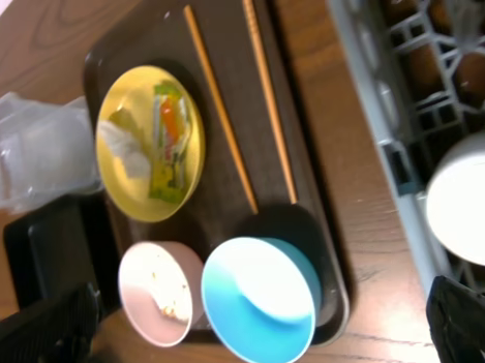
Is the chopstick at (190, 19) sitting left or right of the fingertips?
left
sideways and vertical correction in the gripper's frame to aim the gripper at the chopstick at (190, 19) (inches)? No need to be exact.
left 3 inches / up 3 inches
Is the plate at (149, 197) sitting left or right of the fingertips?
left
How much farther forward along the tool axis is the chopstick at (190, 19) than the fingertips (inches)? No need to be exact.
13 inches
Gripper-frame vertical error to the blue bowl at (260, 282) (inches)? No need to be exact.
down 6 inches
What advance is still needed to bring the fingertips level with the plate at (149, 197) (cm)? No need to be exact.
28 centimetres
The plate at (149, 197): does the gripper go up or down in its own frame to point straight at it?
down
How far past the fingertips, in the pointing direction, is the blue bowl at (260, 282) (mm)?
201 millimetres
